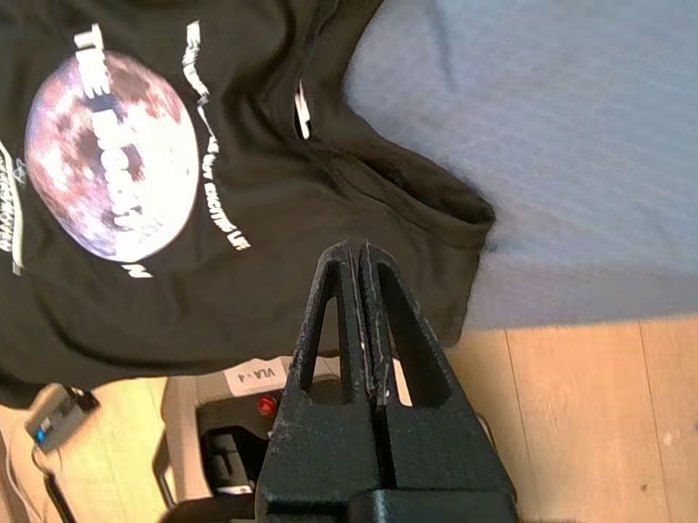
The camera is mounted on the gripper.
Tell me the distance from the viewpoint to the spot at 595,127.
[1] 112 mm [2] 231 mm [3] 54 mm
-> [2] 231 mm
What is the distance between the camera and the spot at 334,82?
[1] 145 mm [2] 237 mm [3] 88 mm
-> [2] 237 mm
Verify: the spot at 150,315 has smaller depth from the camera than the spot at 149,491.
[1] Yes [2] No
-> [1] Yes
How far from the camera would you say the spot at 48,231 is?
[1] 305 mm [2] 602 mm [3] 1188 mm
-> [1] 305 mm
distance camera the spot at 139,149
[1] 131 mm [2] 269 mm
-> [2] 269 mm
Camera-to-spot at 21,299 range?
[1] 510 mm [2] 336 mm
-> [2] 336 mm
